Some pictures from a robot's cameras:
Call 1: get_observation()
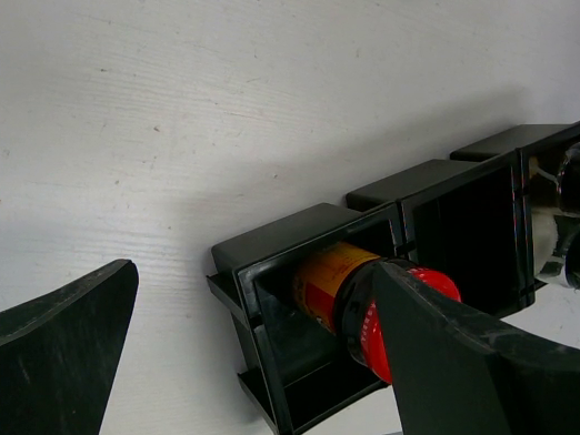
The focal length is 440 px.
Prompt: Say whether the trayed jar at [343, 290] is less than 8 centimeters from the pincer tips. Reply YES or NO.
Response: NO.

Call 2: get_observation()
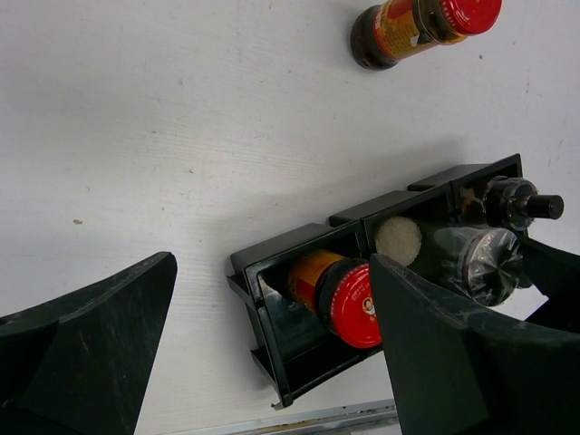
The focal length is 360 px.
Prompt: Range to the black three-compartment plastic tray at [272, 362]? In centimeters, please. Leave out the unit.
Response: 30.9

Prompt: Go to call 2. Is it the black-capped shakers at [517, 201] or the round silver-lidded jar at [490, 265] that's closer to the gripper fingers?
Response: round silver-lidded jar

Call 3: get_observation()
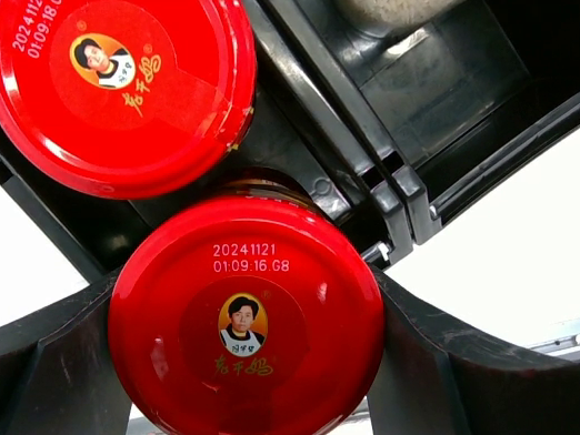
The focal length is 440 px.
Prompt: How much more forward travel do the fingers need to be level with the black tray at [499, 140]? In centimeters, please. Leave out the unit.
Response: 8.4

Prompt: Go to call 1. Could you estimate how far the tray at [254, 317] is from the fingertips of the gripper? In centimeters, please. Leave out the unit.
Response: 11.3

